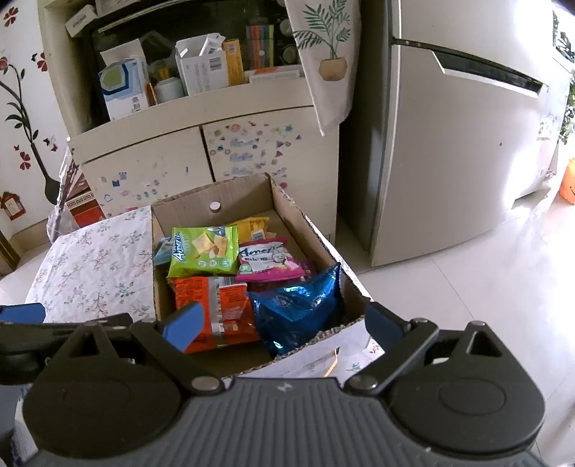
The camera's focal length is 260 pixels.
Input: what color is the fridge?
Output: The fridge is silver-grey.
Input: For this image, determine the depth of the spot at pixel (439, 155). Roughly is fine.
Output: 458mm
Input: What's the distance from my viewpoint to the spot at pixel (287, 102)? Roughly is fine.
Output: 433mm
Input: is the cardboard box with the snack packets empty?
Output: No, it has several packets in it.
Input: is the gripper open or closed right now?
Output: The gripper is open.
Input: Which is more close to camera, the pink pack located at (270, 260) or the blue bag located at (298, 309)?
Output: The blue bag
